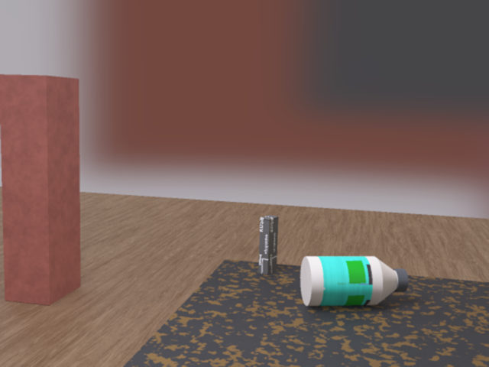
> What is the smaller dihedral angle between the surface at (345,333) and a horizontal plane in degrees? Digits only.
0
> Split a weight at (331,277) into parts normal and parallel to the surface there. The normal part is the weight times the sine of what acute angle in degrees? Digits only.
24
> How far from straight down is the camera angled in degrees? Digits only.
82
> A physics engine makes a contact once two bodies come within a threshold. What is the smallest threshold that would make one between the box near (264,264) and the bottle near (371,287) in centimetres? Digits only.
10.0
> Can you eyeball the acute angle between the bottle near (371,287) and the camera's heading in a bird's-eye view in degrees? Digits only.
83
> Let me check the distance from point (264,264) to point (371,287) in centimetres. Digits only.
19.6
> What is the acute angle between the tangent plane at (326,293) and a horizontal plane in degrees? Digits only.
78
